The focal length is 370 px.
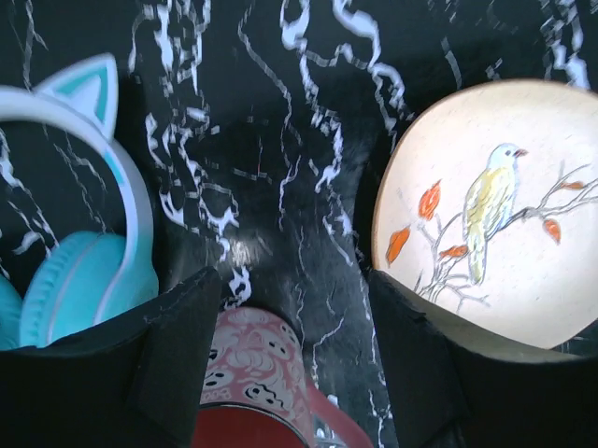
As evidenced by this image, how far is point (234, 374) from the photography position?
0.615 ft

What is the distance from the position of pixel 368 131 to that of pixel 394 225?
70 millimetres

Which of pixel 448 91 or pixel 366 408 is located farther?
pixel 366 408

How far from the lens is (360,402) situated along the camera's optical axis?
0.302m

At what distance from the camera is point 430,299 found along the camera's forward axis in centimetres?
27.8

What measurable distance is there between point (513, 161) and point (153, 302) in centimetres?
26.4

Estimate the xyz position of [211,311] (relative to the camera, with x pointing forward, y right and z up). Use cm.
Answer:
(13.3, -3.2, -3.1)

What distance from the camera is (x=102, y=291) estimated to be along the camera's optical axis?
205 millimetres

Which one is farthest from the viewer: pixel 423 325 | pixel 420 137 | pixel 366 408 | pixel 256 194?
pixel 366 408

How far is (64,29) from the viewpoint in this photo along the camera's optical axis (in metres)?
0.237

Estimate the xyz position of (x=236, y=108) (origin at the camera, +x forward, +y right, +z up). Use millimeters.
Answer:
(253, -44, 83)

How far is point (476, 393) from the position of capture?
0.205 feet

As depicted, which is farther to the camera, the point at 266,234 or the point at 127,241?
the point at 266,234

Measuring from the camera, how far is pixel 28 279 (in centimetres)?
26.7

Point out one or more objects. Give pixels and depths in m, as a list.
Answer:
- teal cat-ear headphones (76, 271): 0.204 m
- tan floral plate (495, 225): 0.272 m
- pink mug (250, 374): 0.190 m

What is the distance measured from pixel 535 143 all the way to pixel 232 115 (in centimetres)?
21.9

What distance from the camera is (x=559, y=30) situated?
0.256 m
